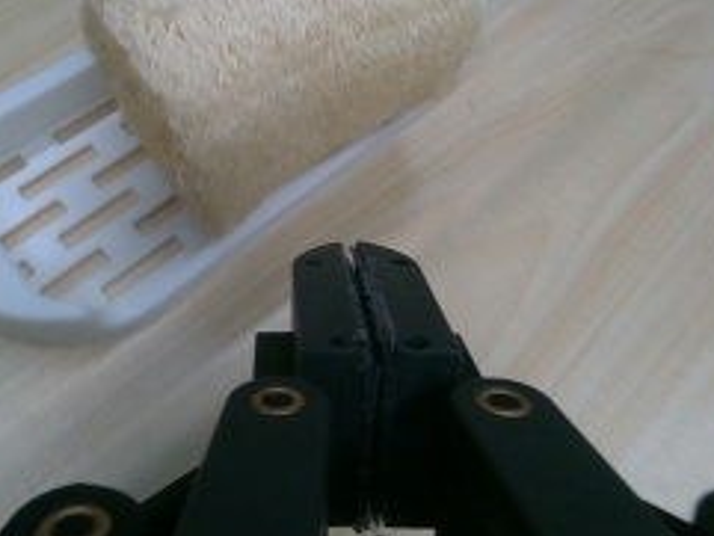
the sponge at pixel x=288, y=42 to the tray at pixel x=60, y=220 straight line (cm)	7.6
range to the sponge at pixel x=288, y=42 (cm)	11.9
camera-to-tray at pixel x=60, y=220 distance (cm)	15.2
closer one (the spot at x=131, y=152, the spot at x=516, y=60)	spot at x=131, y=152
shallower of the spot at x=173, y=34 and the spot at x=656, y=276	spot at x=173, y=34
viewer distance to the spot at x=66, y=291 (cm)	14.5
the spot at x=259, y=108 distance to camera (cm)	12.0
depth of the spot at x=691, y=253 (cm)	18.1
